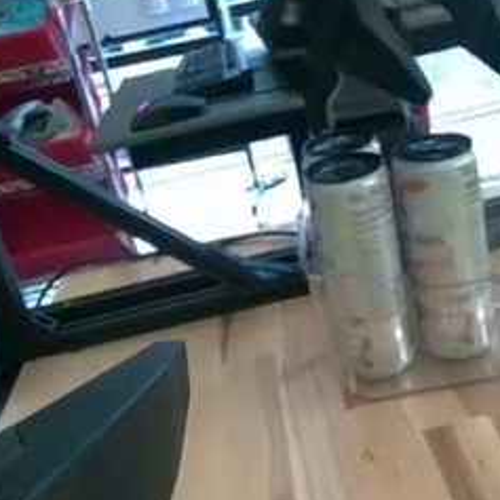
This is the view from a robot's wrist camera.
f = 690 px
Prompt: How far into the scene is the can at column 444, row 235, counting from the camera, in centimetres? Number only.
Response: 44.3

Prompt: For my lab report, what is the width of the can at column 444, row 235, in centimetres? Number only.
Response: 5.4

